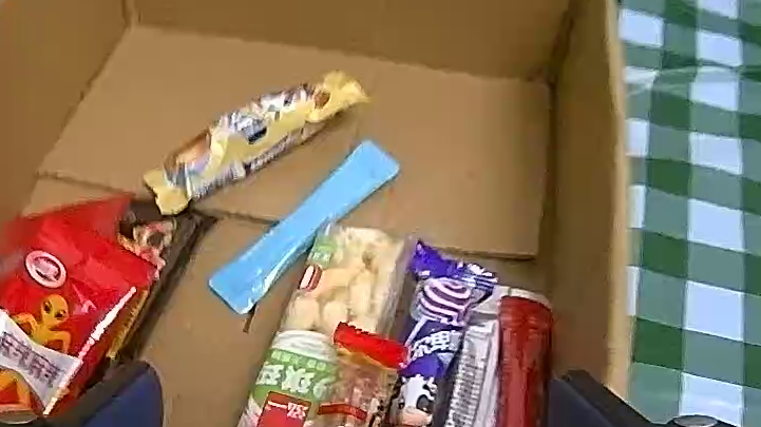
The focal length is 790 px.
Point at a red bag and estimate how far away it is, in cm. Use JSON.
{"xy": [55, 322], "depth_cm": 30.7}
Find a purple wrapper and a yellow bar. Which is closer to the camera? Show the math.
Purple wrapper: pixel (430, 364), depth ≈ 30.1 cm
Yellow bar: pixel (255, 142), depth ≈ 38.9 cm
Depths: 30.1 < 38.9
Closer: purple wrapper
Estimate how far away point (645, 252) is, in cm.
40.8
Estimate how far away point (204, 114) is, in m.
0.432
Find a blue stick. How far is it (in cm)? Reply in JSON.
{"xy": [308, 221], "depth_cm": 38.0}
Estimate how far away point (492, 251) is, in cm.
37.3
